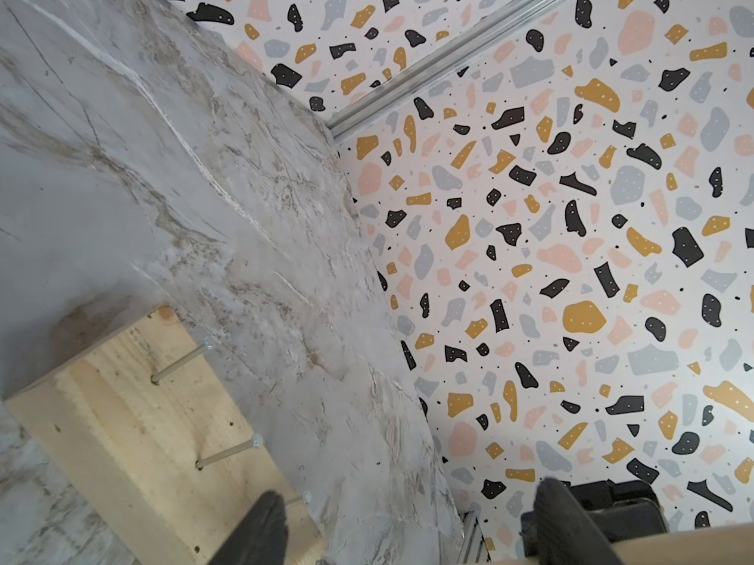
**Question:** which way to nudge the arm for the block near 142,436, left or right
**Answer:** left

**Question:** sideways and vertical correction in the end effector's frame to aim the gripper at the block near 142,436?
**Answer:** left 131 mm; down 72 mm

